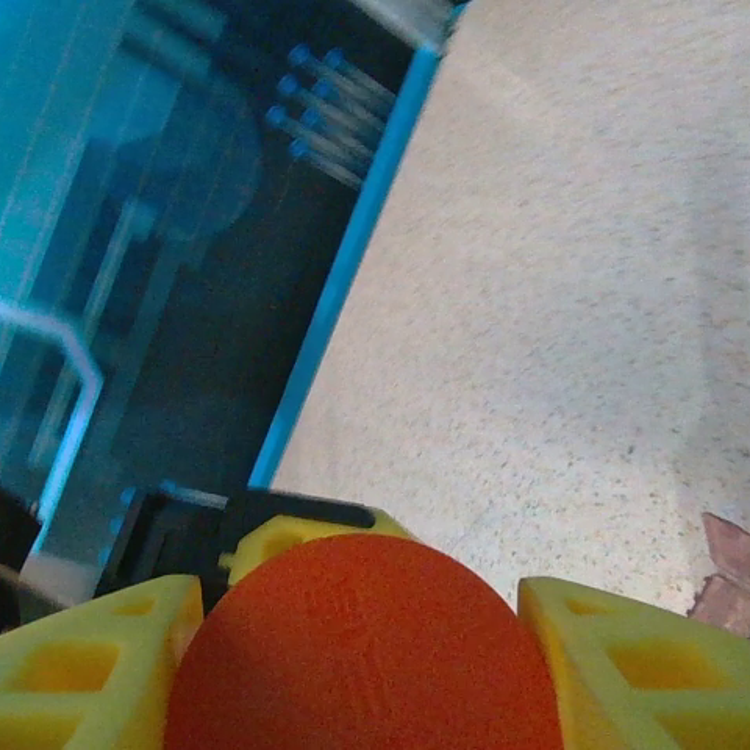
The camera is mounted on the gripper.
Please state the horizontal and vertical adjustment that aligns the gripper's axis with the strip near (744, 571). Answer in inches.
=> 6.5 inches to the right; 4.6 inches down
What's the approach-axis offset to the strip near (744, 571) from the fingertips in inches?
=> 5.1 inches
